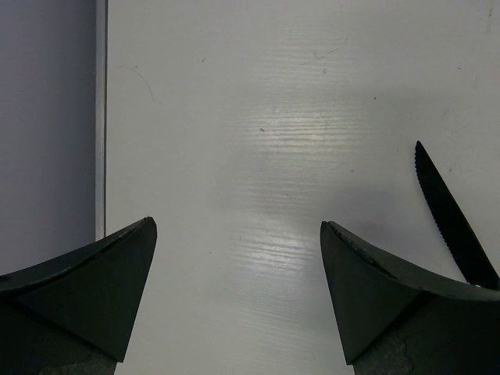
(1) Is the black serrated knife seen at (x=473, y=262) inside 8.1 cm of the manipulator's finger tips?
1: No
2: Yes
Solution: 1: No
